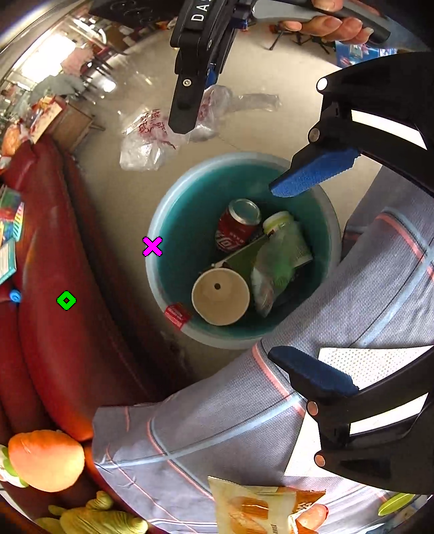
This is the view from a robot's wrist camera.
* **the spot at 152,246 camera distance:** 25.9 centimeters
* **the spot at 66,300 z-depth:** 39.1 centimeters
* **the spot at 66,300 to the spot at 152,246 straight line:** 31.8 centimeters
